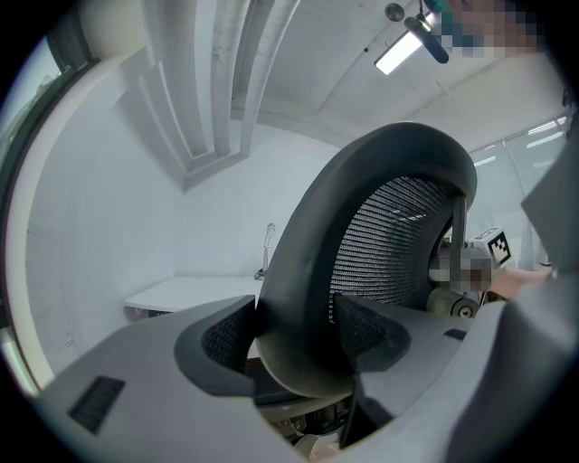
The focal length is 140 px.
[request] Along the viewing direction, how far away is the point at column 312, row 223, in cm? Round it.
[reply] 10 cm.
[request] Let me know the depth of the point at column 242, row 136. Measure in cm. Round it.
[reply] 95 cm.
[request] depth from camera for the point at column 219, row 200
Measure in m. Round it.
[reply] 1.10 m.
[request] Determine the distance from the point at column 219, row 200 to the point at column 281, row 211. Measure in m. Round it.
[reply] 0.58 m.
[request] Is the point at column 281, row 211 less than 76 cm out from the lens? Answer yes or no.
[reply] No.
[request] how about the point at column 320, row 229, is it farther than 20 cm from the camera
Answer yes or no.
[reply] No.
